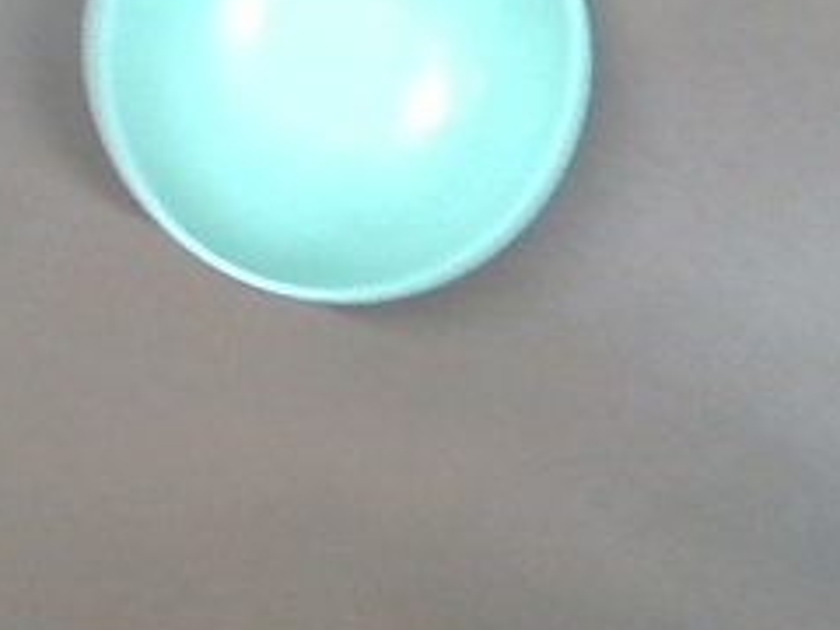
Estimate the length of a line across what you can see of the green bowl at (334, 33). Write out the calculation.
Real size ≈ 13.7 cm
Opposite edges: (85, 52), (589, 52)
Size in the image = 589 - 85 = 504 px
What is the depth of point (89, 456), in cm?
43.3
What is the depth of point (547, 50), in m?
0.38
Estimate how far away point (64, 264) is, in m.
0.43
